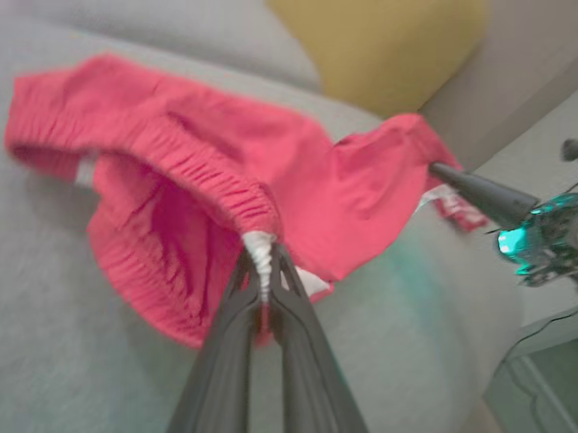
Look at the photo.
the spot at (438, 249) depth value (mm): 392
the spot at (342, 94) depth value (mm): 769
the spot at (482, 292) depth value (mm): 406
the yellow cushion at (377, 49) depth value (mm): 698
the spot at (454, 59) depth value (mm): 858
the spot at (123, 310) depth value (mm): 139
